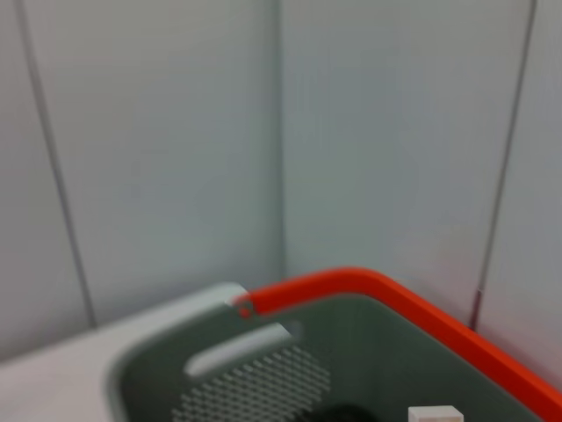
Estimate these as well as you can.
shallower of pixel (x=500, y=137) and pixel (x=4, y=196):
Pixel (x=500, y=137).
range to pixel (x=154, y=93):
0.659 m.
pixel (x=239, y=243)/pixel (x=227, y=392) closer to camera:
Pixel (x=227, y=392).
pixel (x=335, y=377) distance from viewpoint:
0.553 m.
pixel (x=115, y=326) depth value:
0.744 m.
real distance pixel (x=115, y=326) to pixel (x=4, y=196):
0.232 m.
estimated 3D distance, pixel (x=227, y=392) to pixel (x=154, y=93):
0.370 m.
